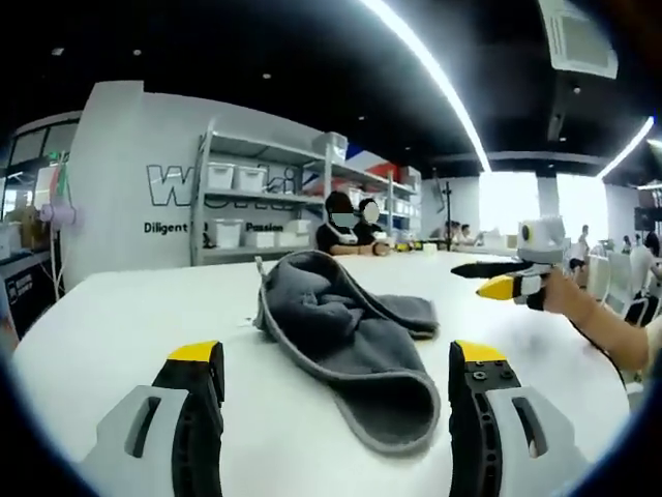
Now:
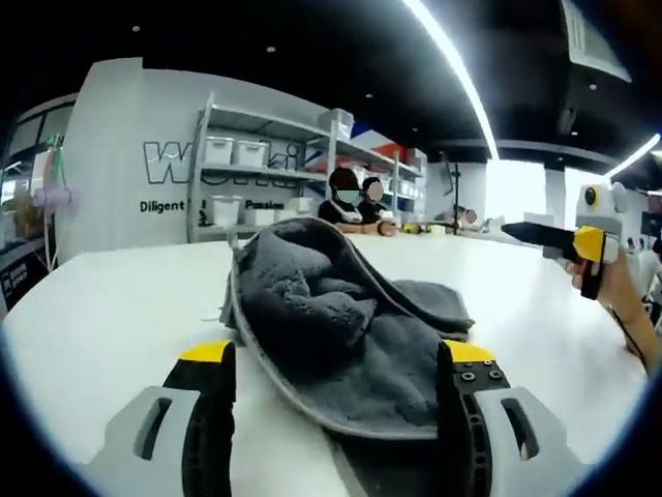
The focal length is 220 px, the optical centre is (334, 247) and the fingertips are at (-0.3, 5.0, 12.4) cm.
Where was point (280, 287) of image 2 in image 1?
[300, 299]
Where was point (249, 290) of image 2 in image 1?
[276, 302]
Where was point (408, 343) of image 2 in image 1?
[384, 336]
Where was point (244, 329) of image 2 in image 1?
[280, 327]
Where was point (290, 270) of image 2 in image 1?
[304, 289]
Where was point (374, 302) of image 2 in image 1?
[361, 310]
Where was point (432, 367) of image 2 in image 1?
[402, 352]
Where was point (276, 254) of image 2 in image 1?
[292, 278]
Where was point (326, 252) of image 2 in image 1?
[326, 276]
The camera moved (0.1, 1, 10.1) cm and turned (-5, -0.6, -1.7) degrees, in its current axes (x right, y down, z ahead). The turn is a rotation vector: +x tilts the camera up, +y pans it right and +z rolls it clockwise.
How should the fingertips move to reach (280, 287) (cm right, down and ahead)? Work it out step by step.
Same point in image 1: (300, 299)
Lens distortion: small
Without the rotation = (300, 299) rotated by (5, 0.6, 1.7) degrees = (302, 278)
Shift in x = 302 - 280 = 22 px
Pixels from centre = 302 - 334 = -32 px
Depth = (focal length * move right - pixels from centre * move ahead) / shift = (220 * 0.1 - (-32) * 10.1) / 22 = (22 - (-323.2)) / 22 = 345.2 / 22 = 15.7 cm
Right of the camera ~ -4.0 cm
Down from the camera ~ 2.9 cm
Offset = (right, down, depth) - fingertips = (-4.0, 2.9, 15.7) - (-0.3, 5.0, 12.4) = (-3.7, -2.1, 3.3) cm
Would closing now pinch that exact spot? no
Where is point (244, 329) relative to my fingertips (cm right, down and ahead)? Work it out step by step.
Same point in image 1: (280, 327)
Lens distortion: noticeable, but triangulation still works here
Without the rotation = (280, 327) rotated by (5, 0.6, 1.7) degrees = (282, 304)
Shift in x = 282 - 244 = 38 px
Pixels from centre = 282 - 334 = -52 px
Depth = (focal length * move right - pixels from centre * move ahead) / shift = (220 * 0.1 - (-52) * 10.1) / 38 = (22 - (-525.2)) / 38 = 547.2 / 38 = 14.4 cm
Right of the camera ~ -6.6 cm
Down from the camera ~ 6.0 cm
Offset = (right, down, depth) - fingertips = (-6.6, 6.0, 14.4) - (-0.3, 5.0, 12.4) = (-6.3, 1.0, 2.0) cm
Would closing now pinch that exact spot? no
